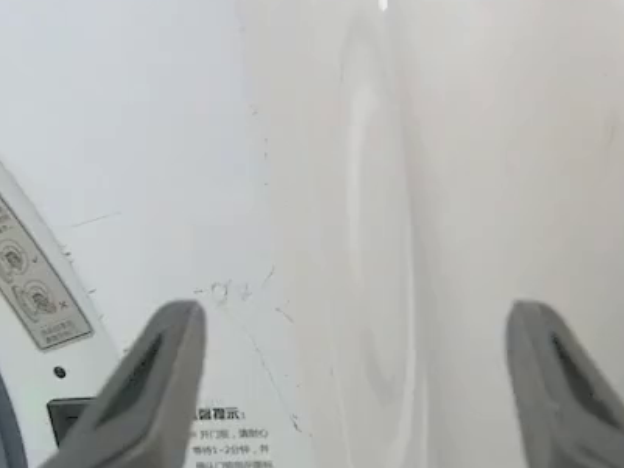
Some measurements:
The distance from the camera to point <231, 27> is 23.4 centimeters.
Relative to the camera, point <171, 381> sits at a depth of 9.5 centimeters.
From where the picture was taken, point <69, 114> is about 25.1 centimeters away.
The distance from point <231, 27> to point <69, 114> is 6.1 centimeters.
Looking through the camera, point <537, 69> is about 72.0 centimeters away.
